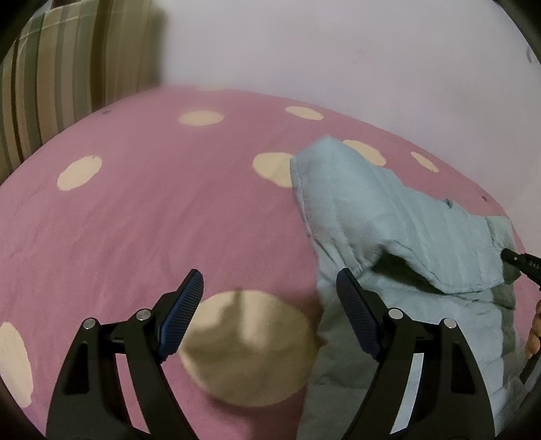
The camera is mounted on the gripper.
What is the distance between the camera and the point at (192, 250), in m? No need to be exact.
around 0.19 meters
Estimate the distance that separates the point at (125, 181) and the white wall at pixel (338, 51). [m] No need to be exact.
around 0.68 meters
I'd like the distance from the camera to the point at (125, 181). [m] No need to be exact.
around 0.24 meters
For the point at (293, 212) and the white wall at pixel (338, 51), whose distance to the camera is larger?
the white wall at pixel (338, 51)
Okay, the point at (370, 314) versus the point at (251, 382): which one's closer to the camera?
the point at (370, 314)
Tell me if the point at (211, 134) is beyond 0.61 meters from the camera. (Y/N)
N
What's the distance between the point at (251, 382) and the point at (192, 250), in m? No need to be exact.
around 0.13 meters
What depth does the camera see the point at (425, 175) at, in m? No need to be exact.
around 0.43 meters
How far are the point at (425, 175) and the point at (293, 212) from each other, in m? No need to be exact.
around 0.44 meters
